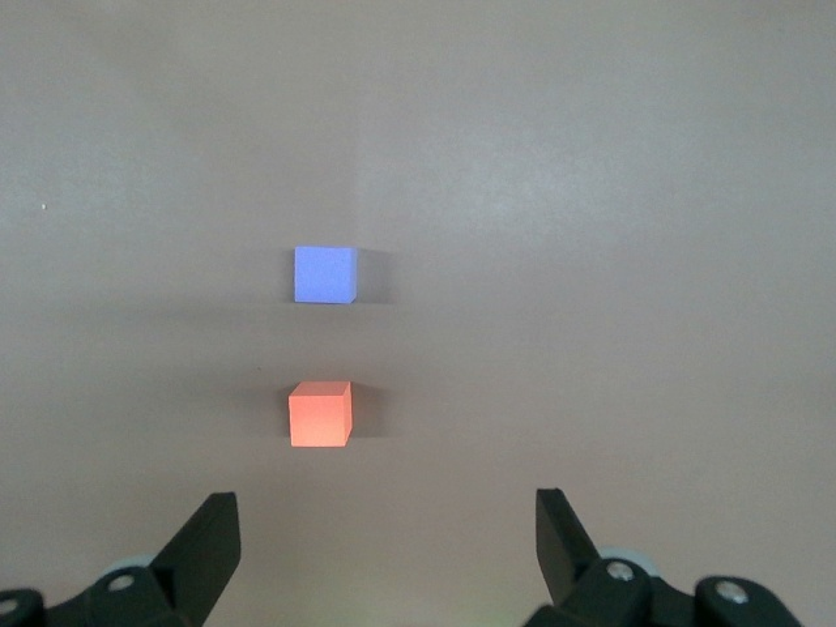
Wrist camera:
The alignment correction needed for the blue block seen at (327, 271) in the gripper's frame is 86 mm left and 63 mm up.
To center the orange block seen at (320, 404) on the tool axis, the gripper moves 99 mm left and 87 mm down.
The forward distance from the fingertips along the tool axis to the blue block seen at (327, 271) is 390 mm.
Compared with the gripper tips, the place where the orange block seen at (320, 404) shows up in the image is higher.
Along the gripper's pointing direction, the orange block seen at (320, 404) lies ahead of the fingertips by 399 mm.
